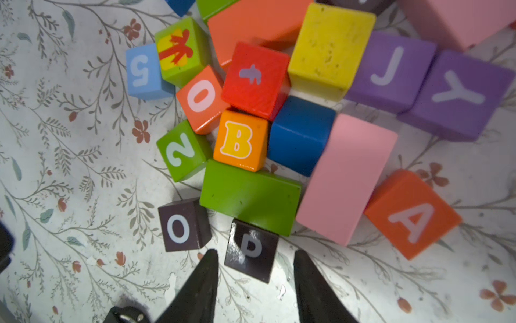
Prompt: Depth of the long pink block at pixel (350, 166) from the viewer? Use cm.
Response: 9.4 cm.

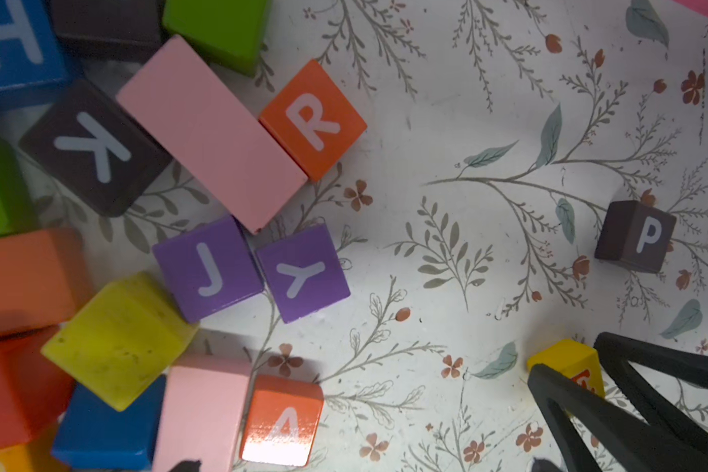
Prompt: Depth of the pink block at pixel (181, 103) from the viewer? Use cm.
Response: 11.7 cm.

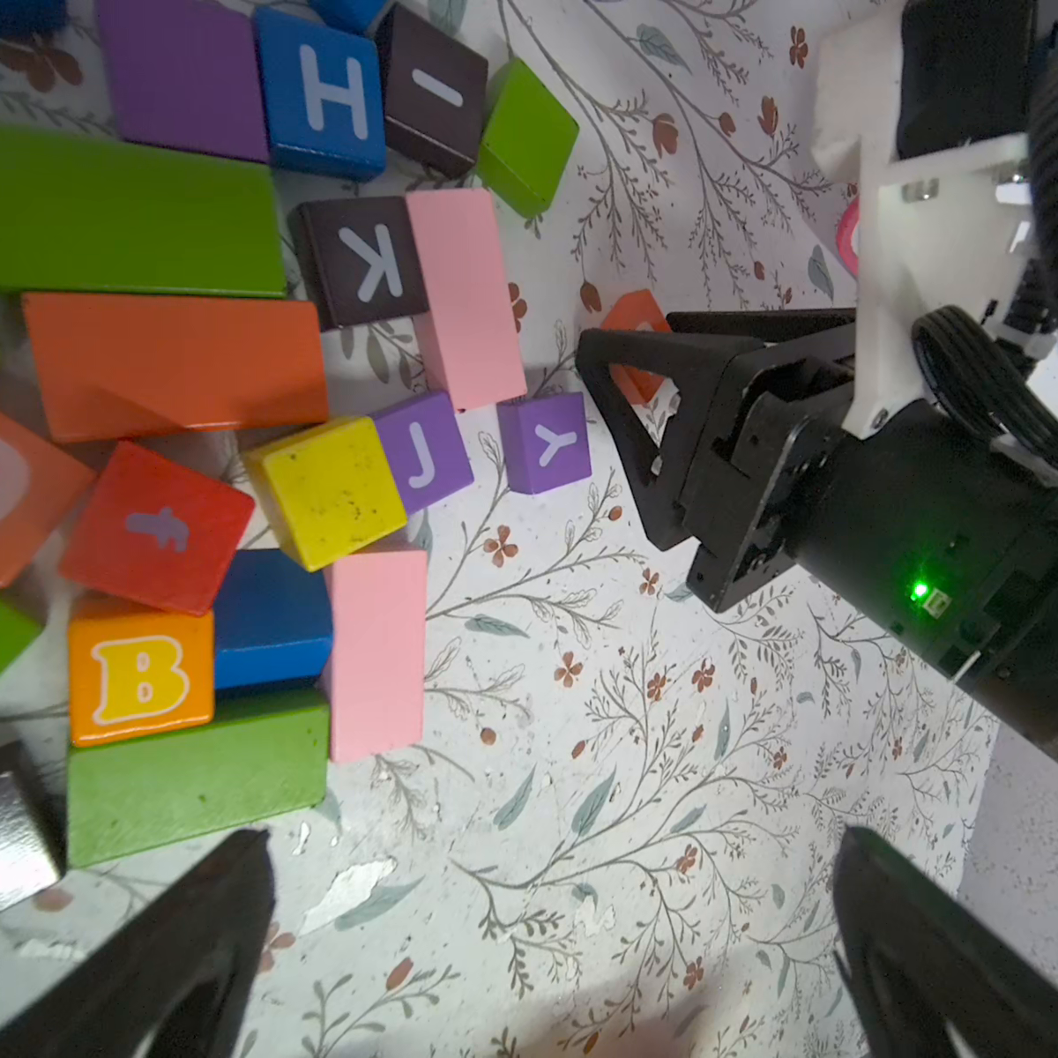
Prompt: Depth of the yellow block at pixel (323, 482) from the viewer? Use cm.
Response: 14.9 cm.

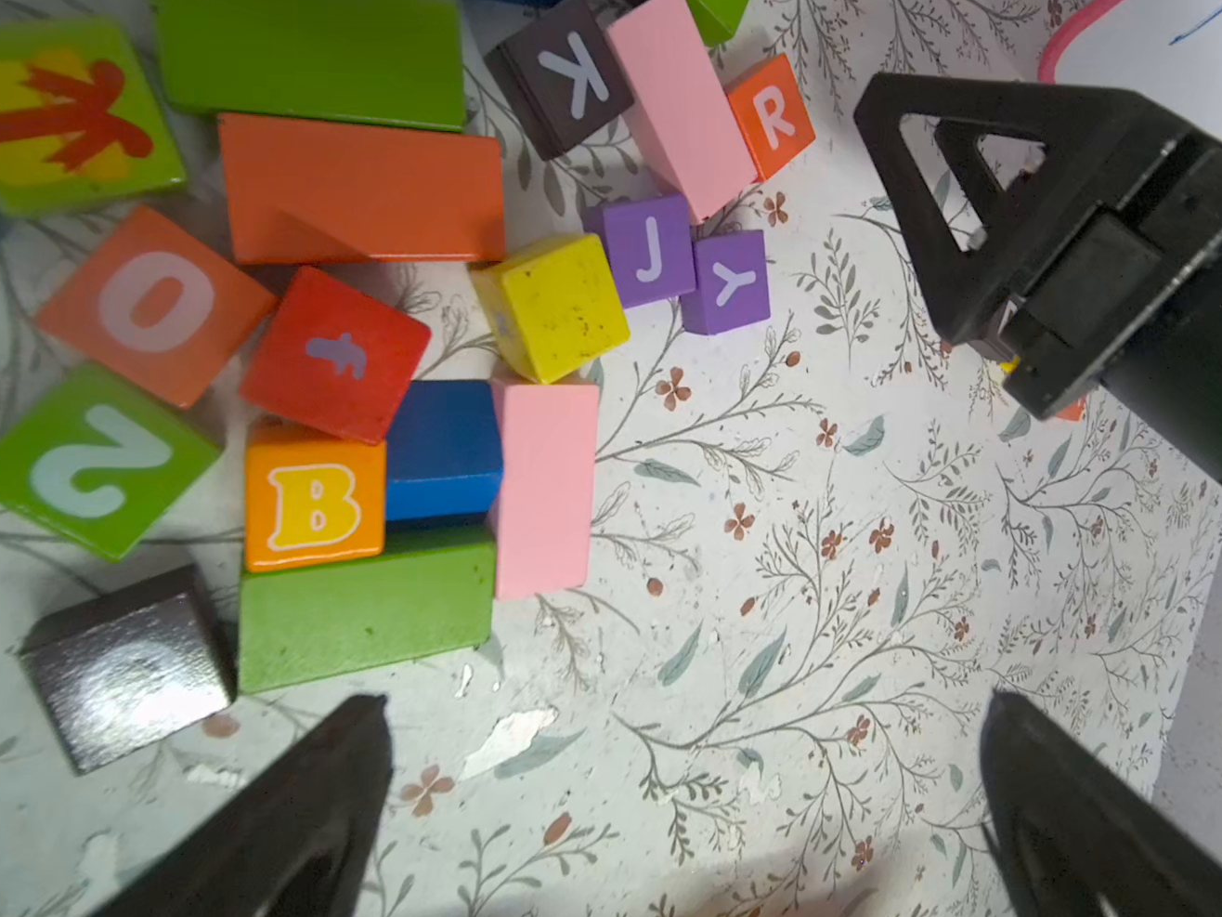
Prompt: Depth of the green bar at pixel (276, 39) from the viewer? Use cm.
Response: 13.3 cm.

